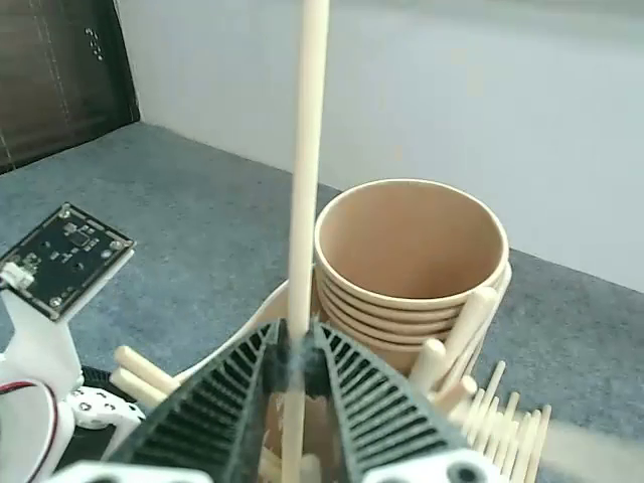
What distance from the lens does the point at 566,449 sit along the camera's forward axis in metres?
0.296

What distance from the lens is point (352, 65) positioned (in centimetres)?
49.1

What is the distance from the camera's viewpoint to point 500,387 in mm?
333

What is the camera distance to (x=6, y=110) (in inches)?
22.63

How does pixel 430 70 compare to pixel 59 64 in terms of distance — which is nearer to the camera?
pixel 430 70

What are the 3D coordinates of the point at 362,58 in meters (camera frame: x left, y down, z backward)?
(-0.030, -0.193, -0.481)

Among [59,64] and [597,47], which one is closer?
[597,47]

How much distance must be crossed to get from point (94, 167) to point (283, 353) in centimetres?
53.2

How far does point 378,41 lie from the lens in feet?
1.517

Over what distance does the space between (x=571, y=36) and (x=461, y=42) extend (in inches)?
3.62

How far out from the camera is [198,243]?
448 millimetres

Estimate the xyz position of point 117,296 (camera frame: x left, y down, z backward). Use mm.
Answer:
(183, 46, -384)

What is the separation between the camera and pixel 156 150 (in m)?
0.599

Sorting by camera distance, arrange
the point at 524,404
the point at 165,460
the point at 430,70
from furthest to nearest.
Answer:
1. the point at 430,70
2. the point at 524,404
3. the point at 165,460

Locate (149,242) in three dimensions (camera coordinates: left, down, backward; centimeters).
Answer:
(18.0, 0.0, -44.4)

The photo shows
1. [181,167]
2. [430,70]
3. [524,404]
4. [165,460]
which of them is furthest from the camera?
[181,167]

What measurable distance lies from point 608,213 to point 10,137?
0.702 m

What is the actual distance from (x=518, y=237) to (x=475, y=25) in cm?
21.1

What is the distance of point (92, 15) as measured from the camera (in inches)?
24.07

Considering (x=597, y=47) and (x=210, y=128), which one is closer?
(x=597, y=47)

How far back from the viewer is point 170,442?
8.2 cm

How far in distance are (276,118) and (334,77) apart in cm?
10.8

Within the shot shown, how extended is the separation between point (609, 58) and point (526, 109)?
0.073 meters
